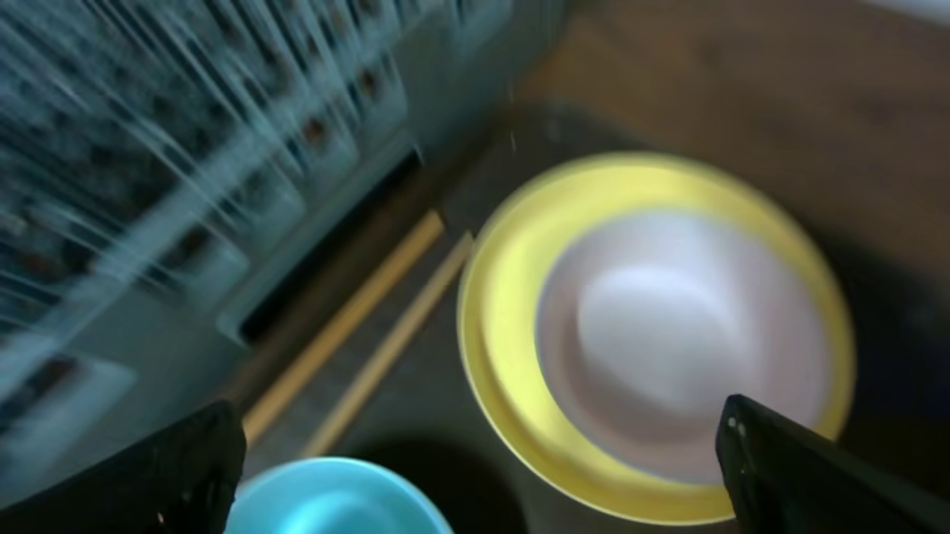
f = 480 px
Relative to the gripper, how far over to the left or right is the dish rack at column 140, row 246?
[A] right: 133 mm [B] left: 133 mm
[B] left: 133 mm
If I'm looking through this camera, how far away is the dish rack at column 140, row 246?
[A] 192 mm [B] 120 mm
[A] 192 mm
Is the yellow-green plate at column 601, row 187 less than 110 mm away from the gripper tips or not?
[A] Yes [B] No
[B] No
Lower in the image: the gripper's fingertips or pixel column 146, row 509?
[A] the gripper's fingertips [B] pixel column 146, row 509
[B] pixel column 146, row 509
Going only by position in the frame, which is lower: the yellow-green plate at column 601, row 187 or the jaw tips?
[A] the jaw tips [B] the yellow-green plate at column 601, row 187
[A] the jaw tips
